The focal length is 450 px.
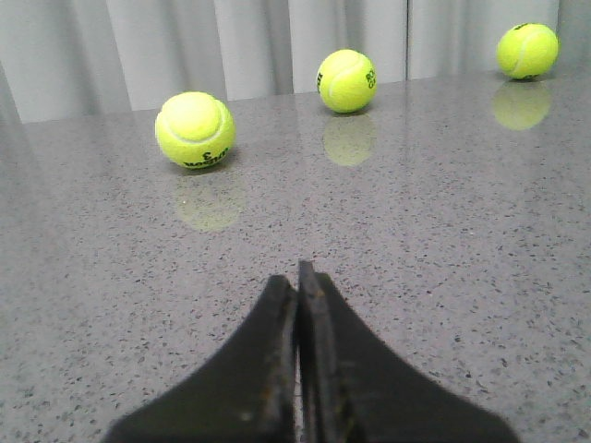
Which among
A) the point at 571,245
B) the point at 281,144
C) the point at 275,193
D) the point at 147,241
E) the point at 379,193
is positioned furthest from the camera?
the point at 281,144

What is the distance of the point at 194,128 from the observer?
1.273 ft

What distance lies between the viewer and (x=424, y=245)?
10.40 inches

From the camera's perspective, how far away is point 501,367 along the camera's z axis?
182 millimetres

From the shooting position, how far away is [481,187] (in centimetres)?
31.9

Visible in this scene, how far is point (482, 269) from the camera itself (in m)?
0.239

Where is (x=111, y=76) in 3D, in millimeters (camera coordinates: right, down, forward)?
(-258, -174, 636)

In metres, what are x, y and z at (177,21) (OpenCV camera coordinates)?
(-0.158, -0.239, 0.608)

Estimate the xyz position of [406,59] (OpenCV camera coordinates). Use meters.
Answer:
(0.154, -0.198, 0.635)

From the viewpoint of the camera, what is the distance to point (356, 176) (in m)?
0.363

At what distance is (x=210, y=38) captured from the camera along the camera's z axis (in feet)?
2.015

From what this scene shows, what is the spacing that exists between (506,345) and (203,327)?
0.138 meters

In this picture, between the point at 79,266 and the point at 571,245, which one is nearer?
the point at 571,245

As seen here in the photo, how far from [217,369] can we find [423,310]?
0.164 meters

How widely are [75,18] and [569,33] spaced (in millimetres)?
690

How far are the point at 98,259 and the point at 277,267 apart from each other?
12.2 cm

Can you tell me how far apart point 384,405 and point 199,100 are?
1.212ft

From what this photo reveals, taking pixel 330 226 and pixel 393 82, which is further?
pixel 393 82

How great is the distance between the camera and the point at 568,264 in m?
0.233

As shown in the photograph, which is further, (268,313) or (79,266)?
(79,266)

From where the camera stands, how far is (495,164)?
35.0 cm

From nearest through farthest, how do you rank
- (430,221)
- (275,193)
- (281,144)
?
(430,221), (275,193), (281,144)

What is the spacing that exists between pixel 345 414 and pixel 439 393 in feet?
0.045
